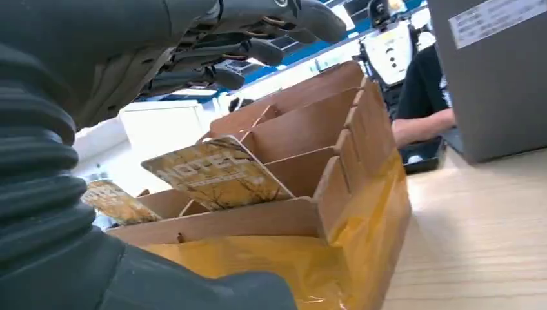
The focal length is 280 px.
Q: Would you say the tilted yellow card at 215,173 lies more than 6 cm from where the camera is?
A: Yes
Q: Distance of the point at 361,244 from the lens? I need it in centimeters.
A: 12.9 cm
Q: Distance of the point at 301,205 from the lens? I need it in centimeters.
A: 11.3 cm
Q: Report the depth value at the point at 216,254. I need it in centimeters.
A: 14.5 cm
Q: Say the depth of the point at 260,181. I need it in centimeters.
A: 11.6 cm
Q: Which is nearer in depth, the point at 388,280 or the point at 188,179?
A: The point at 188,179
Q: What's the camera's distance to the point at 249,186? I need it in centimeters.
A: 12.0 cm
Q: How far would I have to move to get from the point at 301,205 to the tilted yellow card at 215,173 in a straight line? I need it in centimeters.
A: 3.9 cm
